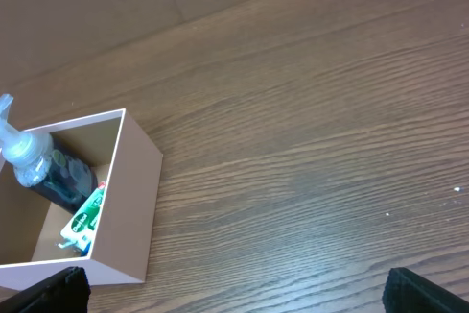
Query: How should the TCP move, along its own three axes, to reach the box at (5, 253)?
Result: left by 29.0 centimeters, down by 18.8 centimeters and forward by 24.0 centimeters
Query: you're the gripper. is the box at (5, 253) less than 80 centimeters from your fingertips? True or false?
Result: true
